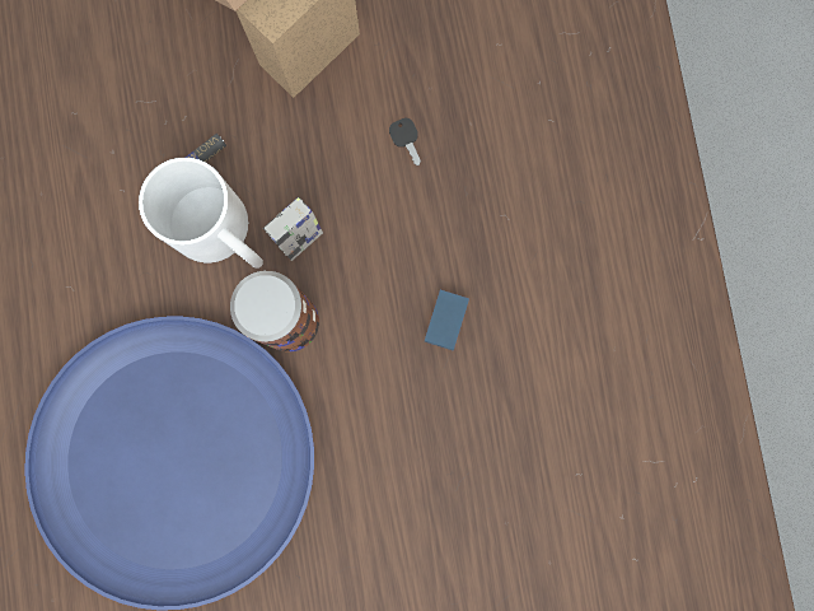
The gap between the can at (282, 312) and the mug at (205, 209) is 2.1 cm.
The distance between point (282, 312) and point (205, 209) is 19.2 cm.
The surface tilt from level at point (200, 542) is 0°.
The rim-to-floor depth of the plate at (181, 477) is 1.7 cm.
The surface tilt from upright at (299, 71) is 0°.
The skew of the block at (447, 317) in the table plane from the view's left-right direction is 73°.
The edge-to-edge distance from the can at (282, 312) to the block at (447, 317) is 9.4 cm.
